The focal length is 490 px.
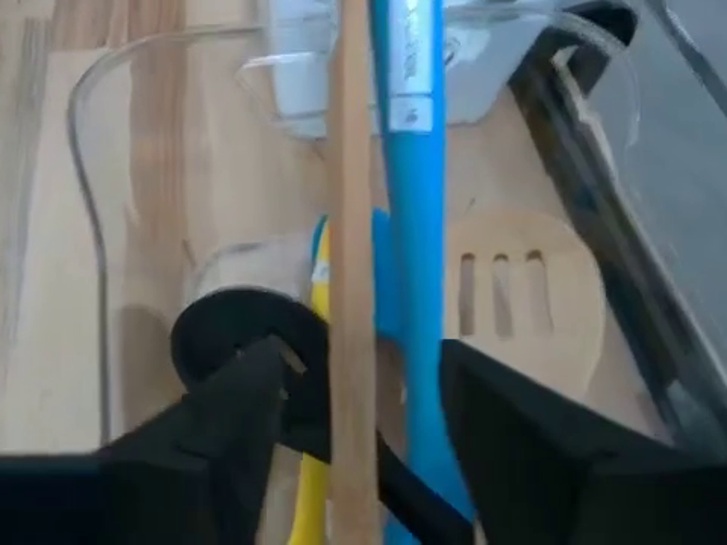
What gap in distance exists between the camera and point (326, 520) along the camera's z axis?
167mm

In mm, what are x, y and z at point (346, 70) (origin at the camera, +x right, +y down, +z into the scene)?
(-5, -54, 132)

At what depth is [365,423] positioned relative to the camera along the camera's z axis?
0.121 m

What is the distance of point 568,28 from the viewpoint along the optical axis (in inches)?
10.85

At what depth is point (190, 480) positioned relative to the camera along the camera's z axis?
0.050m

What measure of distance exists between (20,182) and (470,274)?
8.66 inches

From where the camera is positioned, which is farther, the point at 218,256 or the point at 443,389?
the point at 218,256

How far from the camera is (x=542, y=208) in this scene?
267mm

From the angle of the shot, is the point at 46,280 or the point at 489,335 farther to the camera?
the point at 46,280

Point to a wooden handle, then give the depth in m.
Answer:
(350, 227), 0.124 m

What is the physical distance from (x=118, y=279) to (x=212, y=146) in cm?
8.8

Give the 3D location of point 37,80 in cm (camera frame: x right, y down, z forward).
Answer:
(-18.5, -10.9, 26.1)

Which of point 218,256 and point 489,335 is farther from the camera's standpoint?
point 218,256

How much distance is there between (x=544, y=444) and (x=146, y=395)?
0.567ft

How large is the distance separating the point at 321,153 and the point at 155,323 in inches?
4.89

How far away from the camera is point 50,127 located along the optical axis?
248 mm

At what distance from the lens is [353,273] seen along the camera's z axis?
123 millimetres

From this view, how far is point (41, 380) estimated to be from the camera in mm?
189
